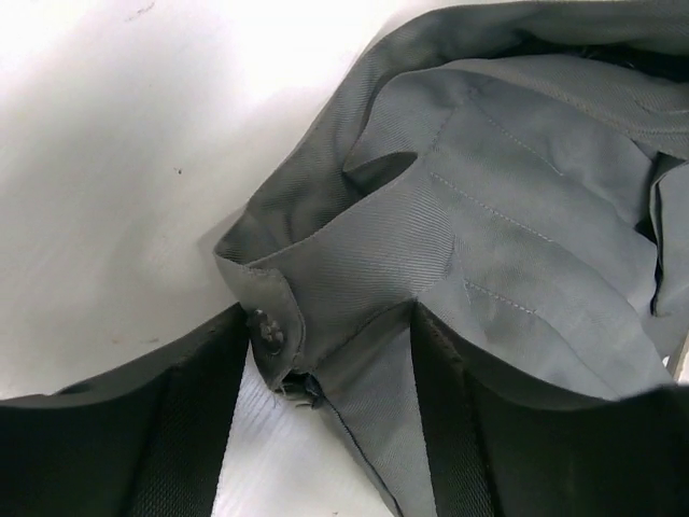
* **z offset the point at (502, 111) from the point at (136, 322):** 68 millimetres
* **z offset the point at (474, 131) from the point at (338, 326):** 75 millimetres
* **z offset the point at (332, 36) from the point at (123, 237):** 39 millimetres
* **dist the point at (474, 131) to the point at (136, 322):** 181 millimetres
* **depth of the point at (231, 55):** 168 millimetres
